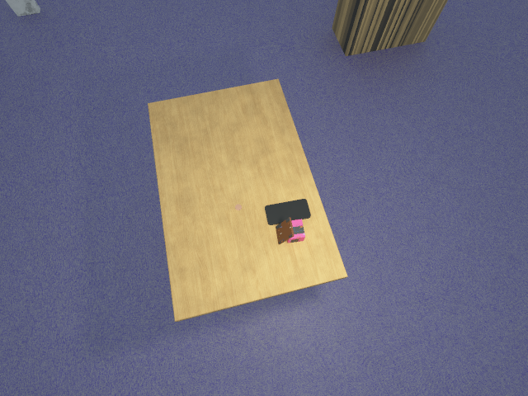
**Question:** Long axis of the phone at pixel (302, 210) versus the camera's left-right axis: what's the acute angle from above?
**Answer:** 11 deg

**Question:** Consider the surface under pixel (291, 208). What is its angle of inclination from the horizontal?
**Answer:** 0 deg

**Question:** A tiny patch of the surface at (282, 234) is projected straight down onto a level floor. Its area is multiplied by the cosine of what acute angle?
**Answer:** 62 deg

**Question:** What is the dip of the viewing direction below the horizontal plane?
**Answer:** 66 deg

